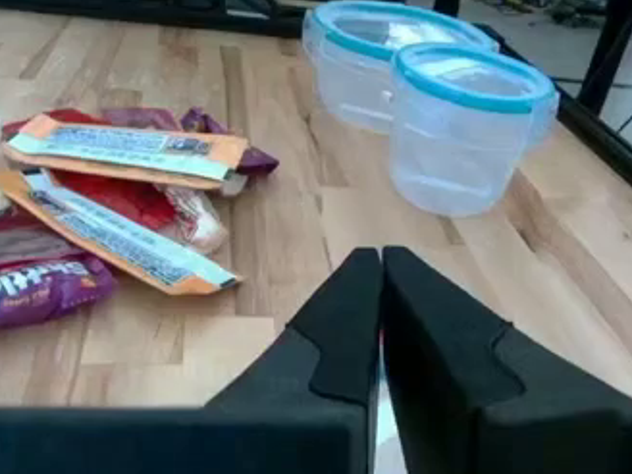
### What's the grasp width for the round container seen at 474,103? Tell me briefly.
Measured across, the round container seen at 474,103 comes to 0.098m.

### depth from camera for the purple packet seen at 26,293
Tell me briefly.
The range from the camera to the purple packet seen at 26,293 is 0.288m.

